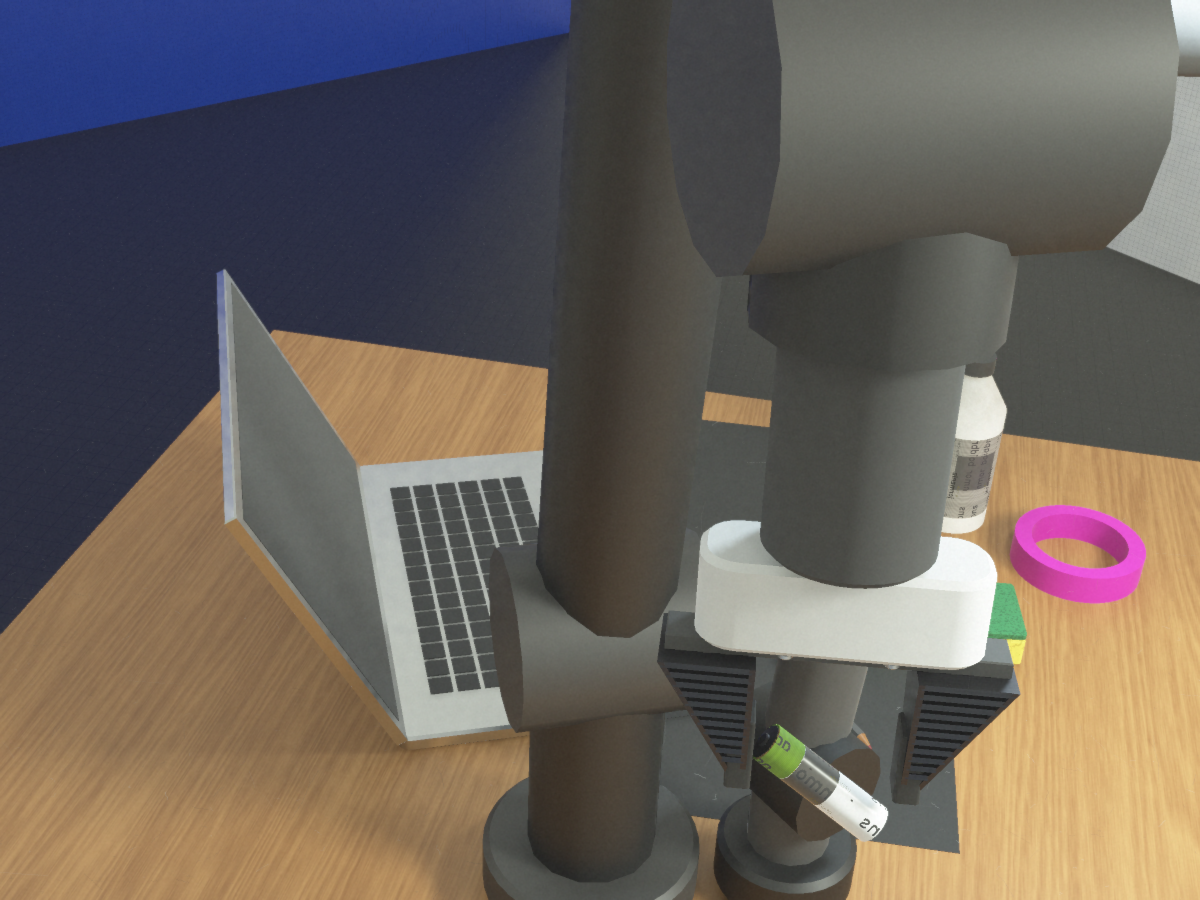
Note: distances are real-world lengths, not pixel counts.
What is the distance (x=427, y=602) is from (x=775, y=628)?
2.263 ft

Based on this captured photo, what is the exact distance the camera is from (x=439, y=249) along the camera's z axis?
362.3 centimetres

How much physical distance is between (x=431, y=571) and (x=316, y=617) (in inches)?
8.91

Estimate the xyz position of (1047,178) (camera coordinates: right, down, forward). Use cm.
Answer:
(11.6, -7.1, 39.9)

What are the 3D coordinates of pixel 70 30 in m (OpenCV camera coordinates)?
(-1.401, -1.110, 4.054)

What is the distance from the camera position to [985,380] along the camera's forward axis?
1219 mm

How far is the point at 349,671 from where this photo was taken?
0.979m

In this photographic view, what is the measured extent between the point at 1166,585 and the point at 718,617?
2.786 feet

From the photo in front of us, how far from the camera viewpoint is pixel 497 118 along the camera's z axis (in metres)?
4.406

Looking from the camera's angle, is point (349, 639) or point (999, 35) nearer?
point (999, 35)

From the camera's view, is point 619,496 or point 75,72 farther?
point 75,72

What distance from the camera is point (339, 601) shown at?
1026 millimetres

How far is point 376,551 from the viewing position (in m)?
1.199

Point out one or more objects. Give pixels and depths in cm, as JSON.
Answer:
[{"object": "battery", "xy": [819, 783], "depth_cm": 51.7}]

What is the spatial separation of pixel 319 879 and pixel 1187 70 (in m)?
0.671

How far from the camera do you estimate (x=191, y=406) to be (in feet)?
9.713

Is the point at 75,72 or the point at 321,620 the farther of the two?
the point at 75,72

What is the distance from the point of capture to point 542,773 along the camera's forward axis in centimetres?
86.6
